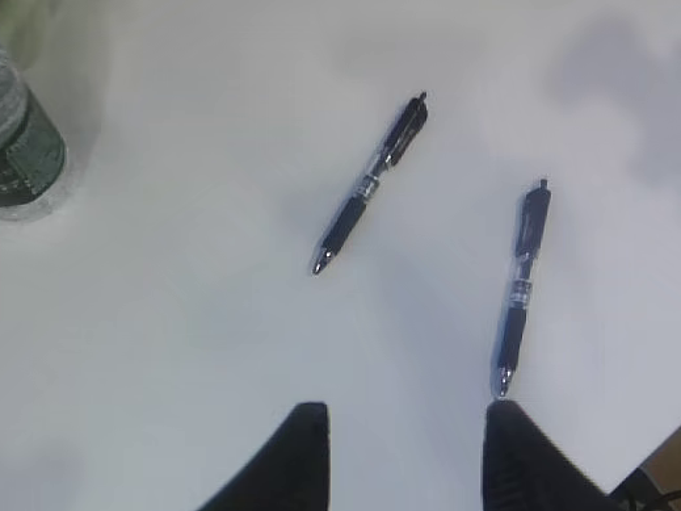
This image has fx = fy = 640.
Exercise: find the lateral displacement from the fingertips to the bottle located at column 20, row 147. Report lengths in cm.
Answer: 18.5 centimeters left
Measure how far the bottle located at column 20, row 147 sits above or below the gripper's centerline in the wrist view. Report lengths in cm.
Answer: 1.8 centimeters up
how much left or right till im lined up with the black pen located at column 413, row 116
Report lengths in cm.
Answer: 0.7 centimeters right
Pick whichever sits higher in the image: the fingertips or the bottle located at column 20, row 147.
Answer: the bottle located at column 20, row 147
